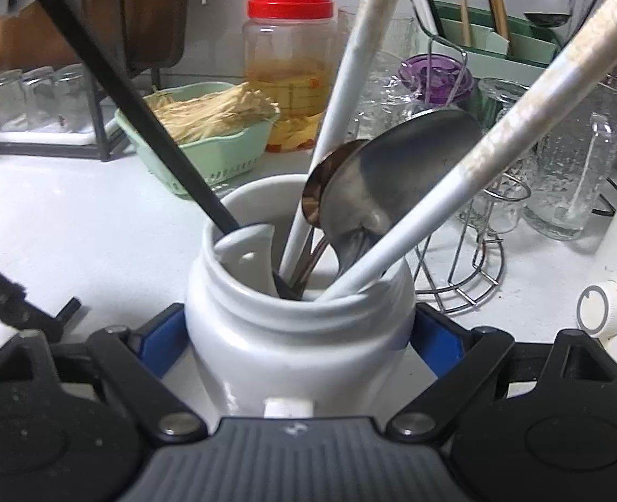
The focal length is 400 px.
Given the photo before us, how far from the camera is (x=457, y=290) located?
0.873 ft

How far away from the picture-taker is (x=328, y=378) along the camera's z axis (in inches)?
3.75

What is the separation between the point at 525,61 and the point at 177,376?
0.38 metres

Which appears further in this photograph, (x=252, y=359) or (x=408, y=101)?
(x=408, y=101)

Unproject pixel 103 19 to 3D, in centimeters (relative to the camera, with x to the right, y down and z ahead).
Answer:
(-23.5, -25.9, 35.1)

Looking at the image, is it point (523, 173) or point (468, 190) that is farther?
point (523, 173)

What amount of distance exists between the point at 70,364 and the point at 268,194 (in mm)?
77

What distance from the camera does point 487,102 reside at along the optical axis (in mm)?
250

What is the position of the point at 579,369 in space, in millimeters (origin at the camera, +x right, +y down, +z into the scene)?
(61, 28, 72)

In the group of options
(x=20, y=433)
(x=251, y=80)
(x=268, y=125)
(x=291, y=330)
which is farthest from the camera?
(x=251, y=80)

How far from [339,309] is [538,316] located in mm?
235

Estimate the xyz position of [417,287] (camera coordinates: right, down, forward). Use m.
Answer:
(0.077, 0.027, 0.274)

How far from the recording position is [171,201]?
338 millimetres

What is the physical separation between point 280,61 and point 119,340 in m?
0.35

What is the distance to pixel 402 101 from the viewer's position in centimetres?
24.9

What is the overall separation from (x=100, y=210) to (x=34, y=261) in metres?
0.08

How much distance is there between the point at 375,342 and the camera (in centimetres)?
10.0

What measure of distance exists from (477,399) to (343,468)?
34 millimetres

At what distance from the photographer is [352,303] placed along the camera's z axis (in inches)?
3.68

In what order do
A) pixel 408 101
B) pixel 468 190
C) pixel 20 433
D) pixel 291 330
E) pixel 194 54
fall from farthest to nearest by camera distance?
pixel 194 54
pixel 408 101
pixel 291 330
pixel 468 190
pixel 20 433

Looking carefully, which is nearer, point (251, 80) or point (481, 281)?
point (481, 281)

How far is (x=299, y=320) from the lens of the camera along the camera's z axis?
9.2 cm

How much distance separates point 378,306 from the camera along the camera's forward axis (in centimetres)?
9.8
